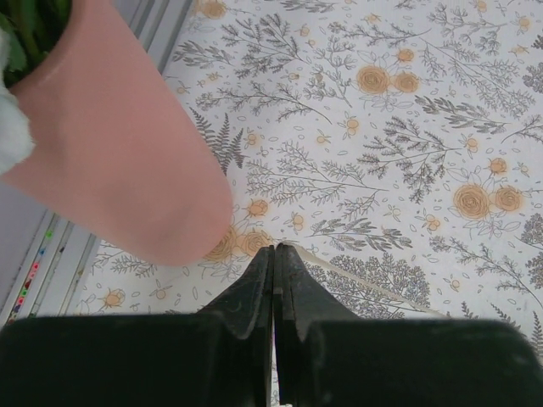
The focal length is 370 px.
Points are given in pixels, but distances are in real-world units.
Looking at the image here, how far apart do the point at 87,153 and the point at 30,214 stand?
0.31 metres

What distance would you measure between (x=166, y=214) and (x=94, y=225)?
46 millimetres

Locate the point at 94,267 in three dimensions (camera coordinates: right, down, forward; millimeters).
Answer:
(-183, 66, 382)

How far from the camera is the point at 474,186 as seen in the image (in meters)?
0.39

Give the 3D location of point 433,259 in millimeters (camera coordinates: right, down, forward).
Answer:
(168, 58, 372)

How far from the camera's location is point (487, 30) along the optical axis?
451 mm

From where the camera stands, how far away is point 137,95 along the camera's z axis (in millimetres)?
172

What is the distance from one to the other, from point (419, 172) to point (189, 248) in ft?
0.85

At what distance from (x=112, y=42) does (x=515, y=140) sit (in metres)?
0.43

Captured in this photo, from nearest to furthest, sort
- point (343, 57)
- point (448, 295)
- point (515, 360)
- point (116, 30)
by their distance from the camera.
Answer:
point (515, 360), point (116, 30), point (448, 295), point (343, 57)

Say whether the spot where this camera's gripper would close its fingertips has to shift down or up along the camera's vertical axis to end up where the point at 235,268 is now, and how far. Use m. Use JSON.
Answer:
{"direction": "down", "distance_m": 0.046}

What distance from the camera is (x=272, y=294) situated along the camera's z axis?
9.3 cm

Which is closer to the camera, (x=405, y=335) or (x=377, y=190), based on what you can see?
(x=405, y=335)

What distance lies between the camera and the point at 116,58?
0.502 feet

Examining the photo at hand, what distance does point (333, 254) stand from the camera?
0.38 meters

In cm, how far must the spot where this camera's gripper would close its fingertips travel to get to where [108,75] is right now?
10.1

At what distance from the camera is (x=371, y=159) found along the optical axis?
40.5 centimetres

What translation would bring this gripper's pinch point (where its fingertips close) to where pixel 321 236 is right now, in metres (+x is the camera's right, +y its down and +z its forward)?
(0.049, 0.015, 0.233)

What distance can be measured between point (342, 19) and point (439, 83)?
0.481 feet

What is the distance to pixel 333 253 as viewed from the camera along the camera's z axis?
37.7 cm

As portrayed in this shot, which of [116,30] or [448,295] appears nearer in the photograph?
[116,30]

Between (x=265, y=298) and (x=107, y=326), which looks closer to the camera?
(x=107, y=326)

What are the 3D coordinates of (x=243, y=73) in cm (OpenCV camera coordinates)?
(-3.3, -15.7, 44.2)

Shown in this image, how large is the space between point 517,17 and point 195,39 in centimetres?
41.4

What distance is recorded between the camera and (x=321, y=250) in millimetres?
378

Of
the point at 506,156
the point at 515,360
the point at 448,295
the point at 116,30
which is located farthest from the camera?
the point at 506,156

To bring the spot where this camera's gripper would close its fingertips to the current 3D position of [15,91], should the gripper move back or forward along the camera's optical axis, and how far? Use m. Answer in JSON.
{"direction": "back", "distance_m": 0.028}
